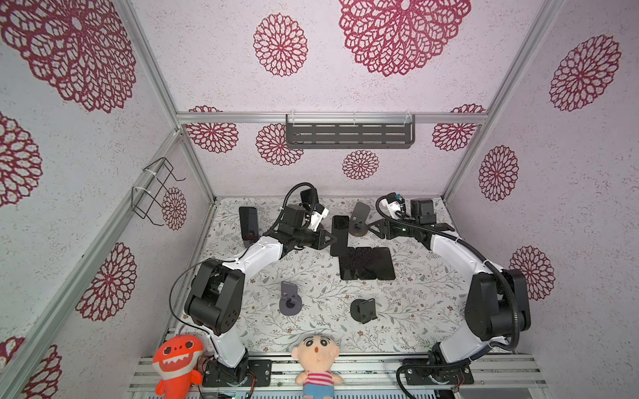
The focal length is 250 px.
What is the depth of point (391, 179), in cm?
121.5
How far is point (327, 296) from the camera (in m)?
0.92
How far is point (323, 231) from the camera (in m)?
0.78
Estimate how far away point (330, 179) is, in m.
1.21
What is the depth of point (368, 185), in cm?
124.6
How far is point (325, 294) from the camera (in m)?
0.92
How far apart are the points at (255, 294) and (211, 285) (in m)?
0.41
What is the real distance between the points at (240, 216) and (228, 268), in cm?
49.4
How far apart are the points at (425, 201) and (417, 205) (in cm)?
2.8
